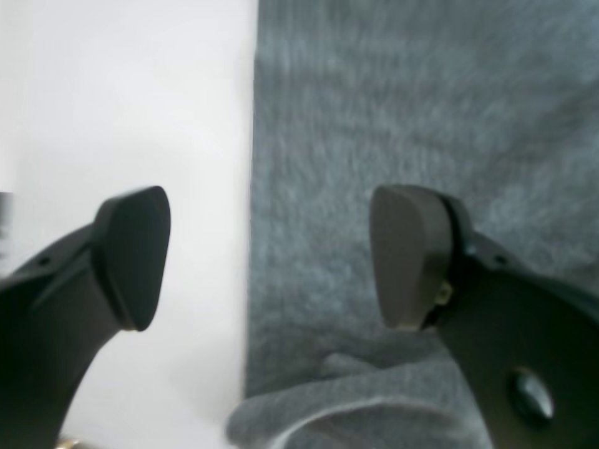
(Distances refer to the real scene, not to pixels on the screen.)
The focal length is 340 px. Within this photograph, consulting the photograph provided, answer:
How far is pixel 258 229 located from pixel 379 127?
0.301 feet

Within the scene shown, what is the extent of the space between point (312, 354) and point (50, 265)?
0.544 ft

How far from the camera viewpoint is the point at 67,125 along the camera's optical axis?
9.05 inches

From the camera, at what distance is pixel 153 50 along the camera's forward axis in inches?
8.52

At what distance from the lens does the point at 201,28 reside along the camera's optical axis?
21.0 cm

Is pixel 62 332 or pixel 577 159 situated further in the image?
pixel 577 159

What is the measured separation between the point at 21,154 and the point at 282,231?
0.205 metres

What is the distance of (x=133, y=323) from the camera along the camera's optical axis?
0.276ft

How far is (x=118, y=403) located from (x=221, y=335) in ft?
0.326

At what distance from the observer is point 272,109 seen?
0.203m

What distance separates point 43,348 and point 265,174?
0.512 ft

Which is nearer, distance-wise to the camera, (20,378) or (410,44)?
(20,378)

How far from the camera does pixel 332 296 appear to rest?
202 mm

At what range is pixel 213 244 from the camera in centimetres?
21.1

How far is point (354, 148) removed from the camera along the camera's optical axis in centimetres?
19.5

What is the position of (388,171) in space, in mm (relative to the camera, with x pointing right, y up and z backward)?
(49, 29, -192)

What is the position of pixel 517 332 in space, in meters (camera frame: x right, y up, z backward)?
(0.040, -0.020, -0.065)

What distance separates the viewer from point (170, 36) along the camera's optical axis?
214mm

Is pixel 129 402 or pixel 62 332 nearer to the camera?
pixel 62 332

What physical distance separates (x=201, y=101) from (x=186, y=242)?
0.294 ft

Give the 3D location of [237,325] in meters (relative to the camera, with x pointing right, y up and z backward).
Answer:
(-0.040, -0.065, -0.213)
